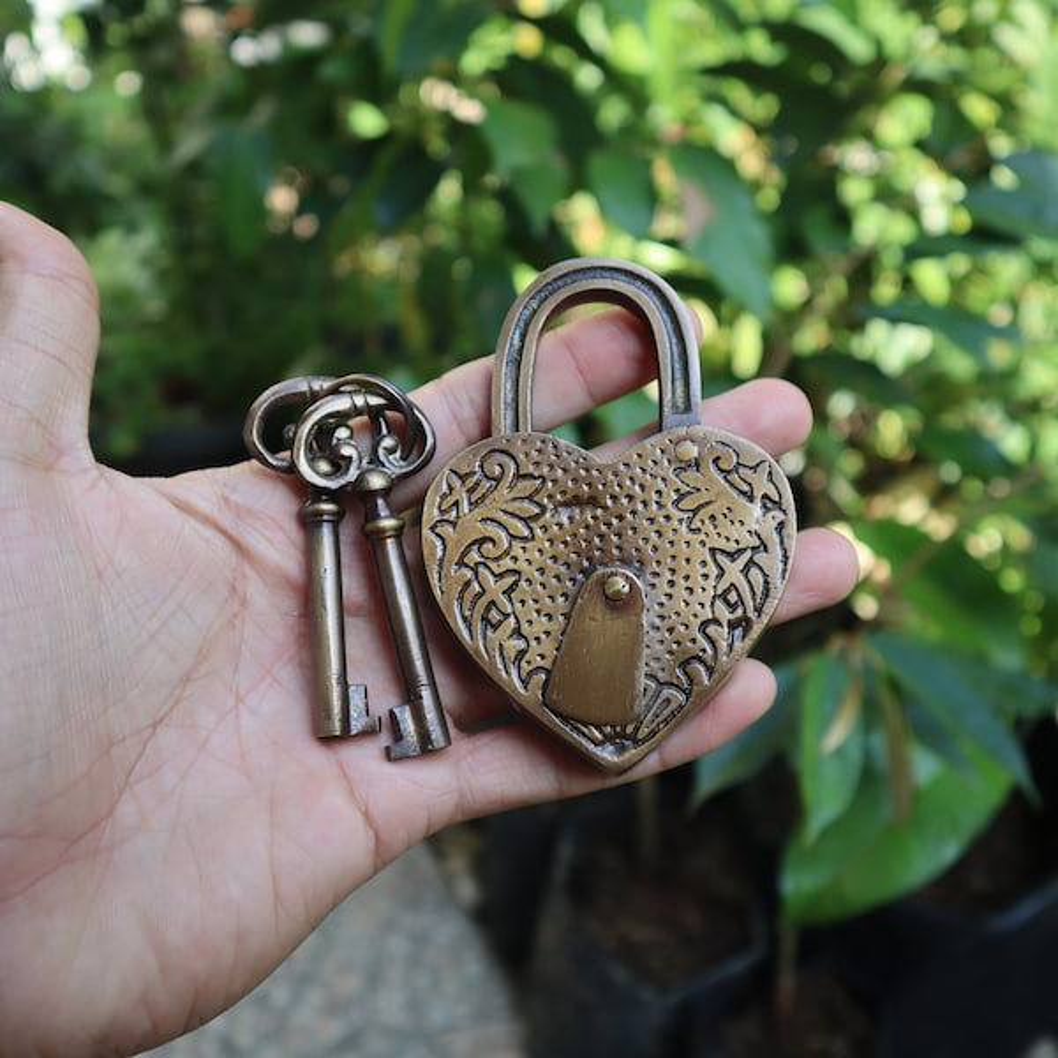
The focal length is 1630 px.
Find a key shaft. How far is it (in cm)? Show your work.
Location: (404, 628)
Endpoints: (372, 469), (425, 752)
Apparent span = √((425 − 372)² + (752 − 469)²) = 288 px
Real span ≈ 4.8 cm
Distance = focal length × real span / apparent span = 1630 × 4.8 / 288 = 27.2 cm
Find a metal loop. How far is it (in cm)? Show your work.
Location: (596, 291)
Endpoints: (498, 342), (693, 330)
Apparent span = √((693 − 498)² + (342 − 330)²) = 195 px
Real span ≈ 3.5 cm
Distance = focal length × real span / apparent span = 1630 × 3.5 / 195 = 29.3 cm
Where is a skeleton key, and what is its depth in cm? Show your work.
Location: (383, 528)
Endpoints: (348, 376), (429, 750)
Apparent span = √((429 − 348)² + (750 − 376)²) = 383 px
Real span ≈ 6.6 cm
Distance = focal length × real span / apparent span = 1630 × 6.6 / 383 = 28.1 cm
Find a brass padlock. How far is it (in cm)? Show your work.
Location: (607, 538)
Endpoints: (593, 260), (618, 771)
Apparent span = √((618 − 593)² + (771 − 260)²) = 512 px
Real span ≈ 8.8 cm
Distance = focal length × real span / apparent span = 1630 × 8.8 / 512 = 28.0 cm
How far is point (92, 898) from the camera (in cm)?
25.4
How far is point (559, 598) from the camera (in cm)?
28.0
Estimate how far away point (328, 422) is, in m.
0.283
